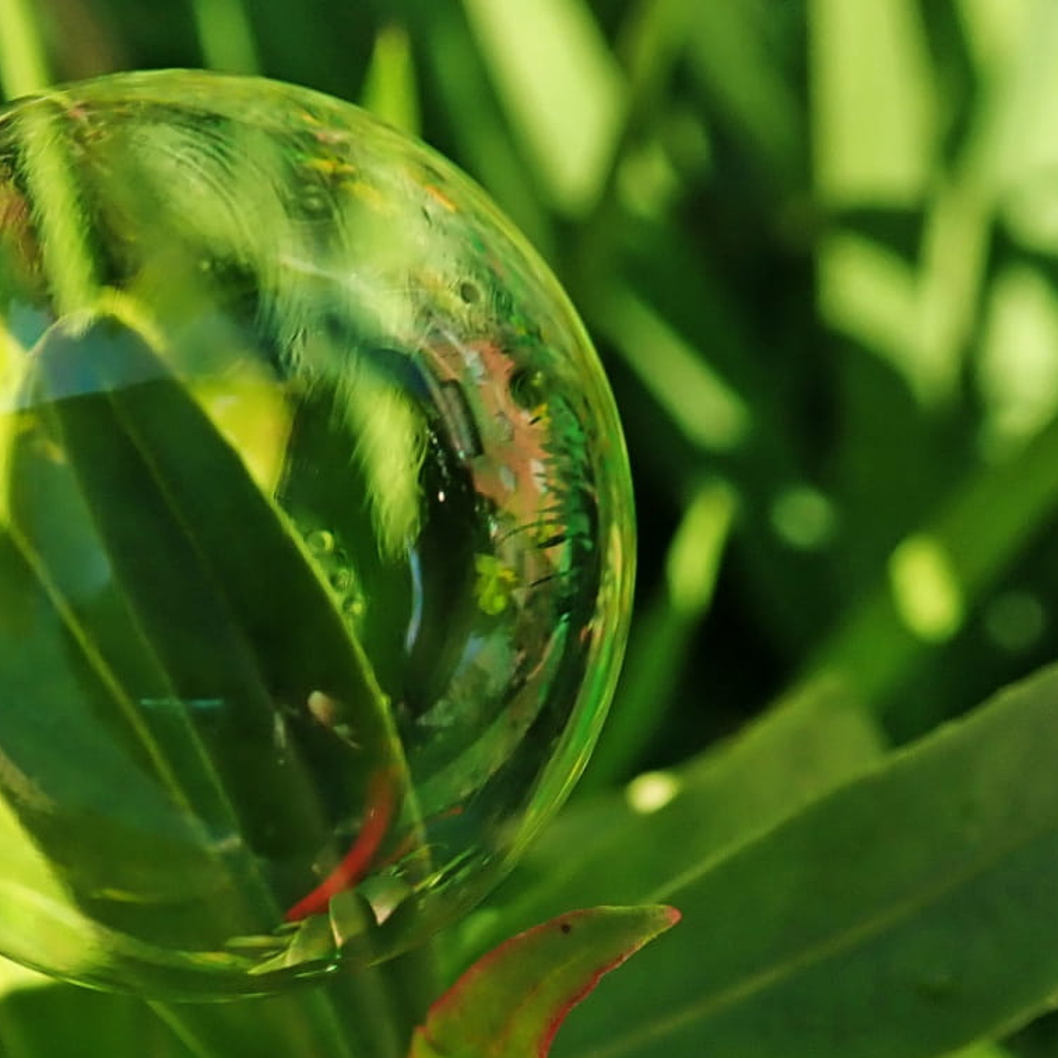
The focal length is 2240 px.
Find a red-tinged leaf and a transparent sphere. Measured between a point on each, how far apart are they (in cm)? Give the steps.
Red-tinged leaf: at (519, 1025), depth ~ 10.7 cm
Transparent sphere: at (185, 531), depth ~ 9.7 cm
Offset in the image plane ~ 2.7 cm
Depth offset = 10.7 - 9.7 = 1.0 cm
Distance = sqrt(offset in the image plane**2 + depth offset**2) = sqrt(2.7**2 + 1.0**2) = 2.9 cm
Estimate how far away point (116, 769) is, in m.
0.094
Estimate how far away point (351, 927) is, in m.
0.100
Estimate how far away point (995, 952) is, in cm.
12.9
